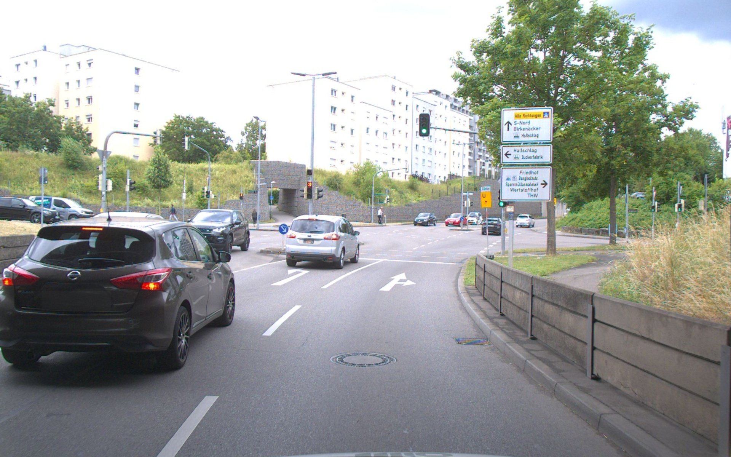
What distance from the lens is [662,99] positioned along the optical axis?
31354 mm

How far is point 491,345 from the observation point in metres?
8.38

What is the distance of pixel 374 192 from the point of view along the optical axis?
243 ft

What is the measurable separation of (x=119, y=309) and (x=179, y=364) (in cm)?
95

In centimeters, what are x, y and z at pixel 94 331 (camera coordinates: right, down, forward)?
(-246, 91, 548)

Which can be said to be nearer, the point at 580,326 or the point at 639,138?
the point at 580,326

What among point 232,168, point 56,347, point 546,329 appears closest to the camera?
point 56,347

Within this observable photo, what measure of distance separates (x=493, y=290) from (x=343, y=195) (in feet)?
196

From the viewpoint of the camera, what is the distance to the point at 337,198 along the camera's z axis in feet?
231

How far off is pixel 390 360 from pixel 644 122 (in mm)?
28347

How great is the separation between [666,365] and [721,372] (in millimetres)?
644

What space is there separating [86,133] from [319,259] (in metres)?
69.2

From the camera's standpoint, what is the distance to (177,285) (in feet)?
20.1

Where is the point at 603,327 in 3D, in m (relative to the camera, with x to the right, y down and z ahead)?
(2.18, 0.92, 5.78)

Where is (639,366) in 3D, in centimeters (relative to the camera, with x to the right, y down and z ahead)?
(225, 113, 515)

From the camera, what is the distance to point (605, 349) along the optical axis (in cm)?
580

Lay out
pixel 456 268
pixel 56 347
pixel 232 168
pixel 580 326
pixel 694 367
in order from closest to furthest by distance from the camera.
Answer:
pixel 694 367 < pixel 56 347 < pixel 580 326 < pixel 456 268 < pixel 232 168

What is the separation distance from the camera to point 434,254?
2889 cm

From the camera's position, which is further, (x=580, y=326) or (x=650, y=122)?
(x=650, y=122)

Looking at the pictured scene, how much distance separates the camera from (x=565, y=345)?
22.6 ft

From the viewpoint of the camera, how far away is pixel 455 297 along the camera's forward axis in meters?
13.5

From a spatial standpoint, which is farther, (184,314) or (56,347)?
(184,314)

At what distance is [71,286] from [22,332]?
1.76 feet
